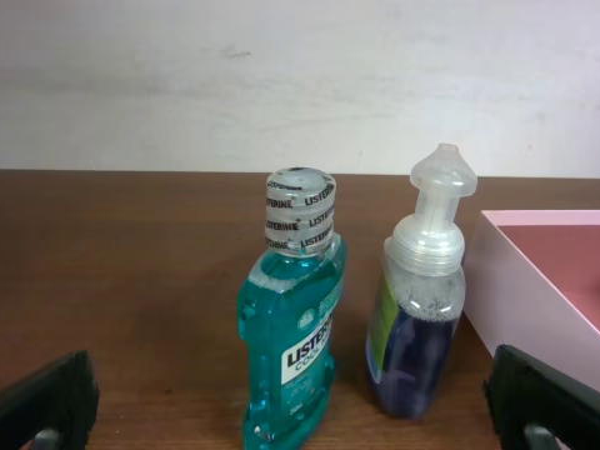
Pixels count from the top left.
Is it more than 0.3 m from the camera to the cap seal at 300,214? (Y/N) N.
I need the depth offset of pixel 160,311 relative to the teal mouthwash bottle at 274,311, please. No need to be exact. 0.17 m.
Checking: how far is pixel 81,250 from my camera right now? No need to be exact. 0.43 m.
